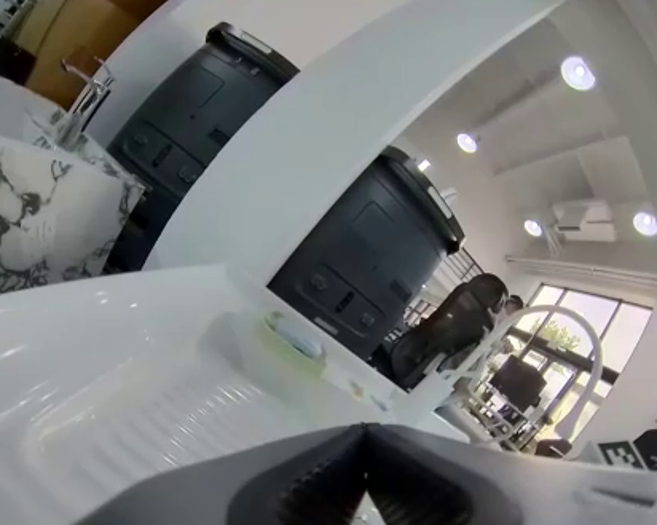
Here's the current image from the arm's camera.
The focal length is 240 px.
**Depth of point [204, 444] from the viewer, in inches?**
About 6.1 in.

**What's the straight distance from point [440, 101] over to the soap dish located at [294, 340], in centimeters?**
About 637.6 cm.

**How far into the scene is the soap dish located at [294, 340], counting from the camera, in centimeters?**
About 33.6 cm.

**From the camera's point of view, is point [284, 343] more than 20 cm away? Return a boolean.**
True

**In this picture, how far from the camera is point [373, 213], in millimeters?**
About 756 mm.

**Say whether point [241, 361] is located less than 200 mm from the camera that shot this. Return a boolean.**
False

